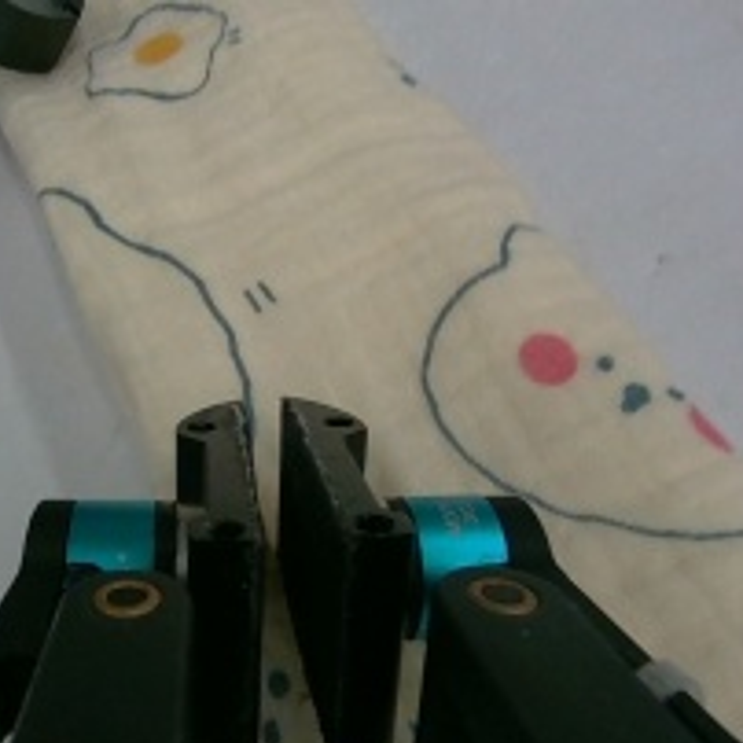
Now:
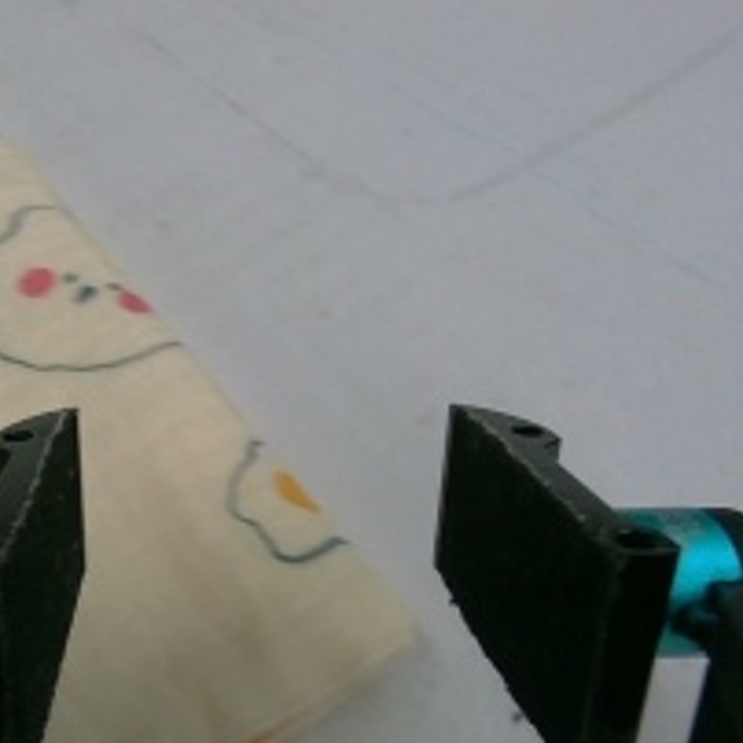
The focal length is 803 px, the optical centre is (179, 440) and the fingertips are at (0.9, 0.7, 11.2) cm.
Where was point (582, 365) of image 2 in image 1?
out of view
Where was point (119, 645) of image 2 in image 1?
out of view
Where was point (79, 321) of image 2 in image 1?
[628, 446]
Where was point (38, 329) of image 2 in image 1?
[558, 445]
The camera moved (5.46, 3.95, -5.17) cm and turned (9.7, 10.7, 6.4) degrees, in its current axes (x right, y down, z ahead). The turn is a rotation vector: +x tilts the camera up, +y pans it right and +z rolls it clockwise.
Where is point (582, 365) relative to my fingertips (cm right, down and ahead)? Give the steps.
Same point in image 1: out of view, so can't triangulate
Depth ≈ 16.2 cm
Right of the camera = (x - centre x) · depth / focal length = (582 - 179) · 16.2 / 803 = 8.1 cm
Down from the camera = (y - centre y) · depth / focal length = (365 - 440) · 16.2 / 803 = -1.5 cm
Offset = (right, down, depth) - fingertips = (8.1, -1.5, 16.2) - (0.9, 0.7, 11.2) = (7.2, -2.2, 5.0) cm
If I closed now, would that point be between the fingertips? no
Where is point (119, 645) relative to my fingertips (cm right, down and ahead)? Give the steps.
Same point in image 1: out of view, so can't triangulate
Depth ≈ 12.5 cm
Right of the camera = (x - centre x) · depth / focal length = (119 - 179) · 12.5 / 803 = -0.9 cm
Down from the camera = (y - centre y) · depth / focal length = (645 - 440) · 12.5 / 803 = 3.2 cm
Offset = (right, down, depth) - fingertips = (-0.9, 3.2, 12.5) - (0.9, 0.7, 11.2) = (-1.8, 2.5, 1.3) cm
If I closed now, would that point be between the fingertips? no
